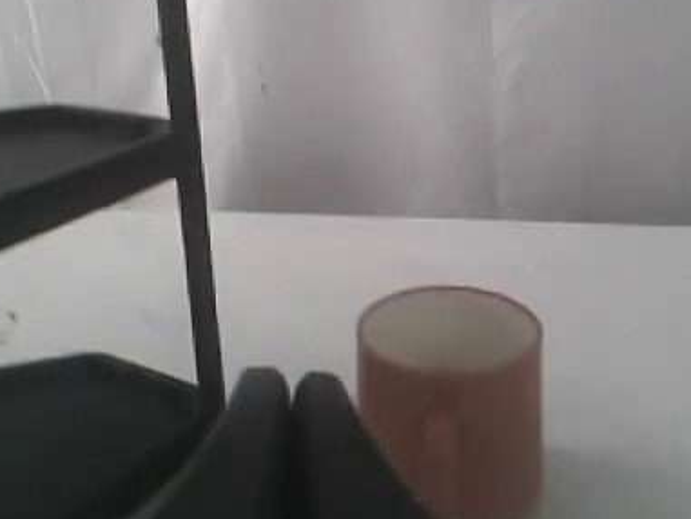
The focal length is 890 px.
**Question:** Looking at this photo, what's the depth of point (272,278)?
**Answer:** 0.676 m

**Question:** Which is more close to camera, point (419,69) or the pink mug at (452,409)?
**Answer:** the pink mug at (452,409)

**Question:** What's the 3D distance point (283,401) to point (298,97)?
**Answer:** 0.730 m

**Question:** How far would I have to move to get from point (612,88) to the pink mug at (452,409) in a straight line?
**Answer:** 0.470 m

